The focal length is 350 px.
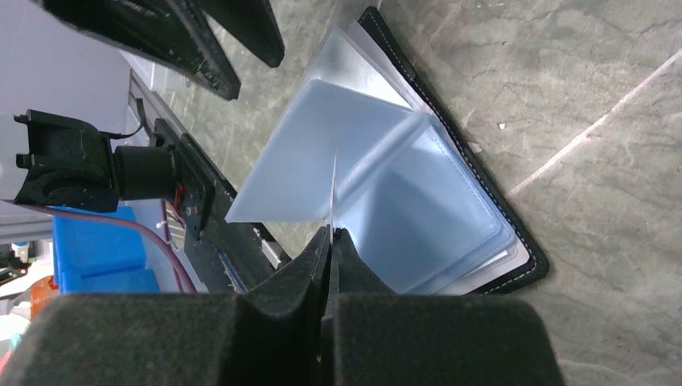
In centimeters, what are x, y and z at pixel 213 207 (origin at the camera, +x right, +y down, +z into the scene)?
(-14.0, 1.6, 36.3)

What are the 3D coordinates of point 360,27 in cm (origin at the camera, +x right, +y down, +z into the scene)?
(0.7, -8.9, 19.0)

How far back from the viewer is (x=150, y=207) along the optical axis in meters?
0.54

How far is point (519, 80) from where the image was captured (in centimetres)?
13.6

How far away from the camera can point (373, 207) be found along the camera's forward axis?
177 mm

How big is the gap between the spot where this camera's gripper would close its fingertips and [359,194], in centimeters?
4.0

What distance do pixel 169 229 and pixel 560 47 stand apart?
0.49 meters

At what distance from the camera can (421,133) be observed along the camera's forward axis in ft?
0.52

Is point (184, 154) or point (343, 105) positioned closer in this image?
point (343, 105)

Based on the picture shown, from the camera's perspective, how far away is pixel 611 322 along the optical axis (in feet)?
0.39

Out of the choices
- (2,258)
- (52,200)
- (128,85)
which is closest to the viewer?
(52,200)

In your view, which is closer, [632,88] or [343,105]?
[632,88]

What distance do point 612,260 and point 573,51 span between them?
0.243 feet

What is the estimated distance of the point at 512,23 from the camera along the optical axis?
137 mm

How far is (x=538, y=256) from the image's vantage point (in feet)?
0.42

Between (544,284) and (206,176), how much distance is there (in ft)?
1.09

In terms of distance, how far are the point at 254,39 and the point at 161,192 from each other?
29.2cm

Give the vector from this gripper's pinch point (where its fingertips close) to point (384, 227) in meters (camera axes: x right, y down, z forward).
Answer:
(0.024, 0.000, 0.024)

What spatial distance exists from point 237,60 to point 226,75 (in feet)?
0.60

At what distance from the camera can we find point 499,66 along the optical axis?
14.2cm

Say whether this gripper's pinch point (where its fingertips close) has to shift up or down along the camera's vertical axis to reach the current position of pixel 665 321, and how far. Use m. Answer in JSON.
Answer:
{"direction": "down", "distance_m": 0.022}

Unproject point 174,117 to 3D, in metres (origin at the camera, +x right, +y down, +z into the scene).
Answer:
(-0.225, -0.096, 0.453)

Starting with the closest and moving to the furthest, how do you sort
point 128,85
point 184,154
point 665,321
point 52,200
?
point 665,321, point 52,200, point 184,154, point 128,85

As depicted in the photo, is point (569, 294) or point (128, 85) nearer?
point (569, 294)

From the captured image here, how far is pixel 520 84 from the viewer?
136 mm

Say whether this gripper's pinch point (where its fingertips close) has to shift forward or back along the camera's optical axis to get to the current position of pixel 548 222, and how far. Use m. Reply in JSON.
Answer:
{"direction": "back", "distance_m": 0.018}
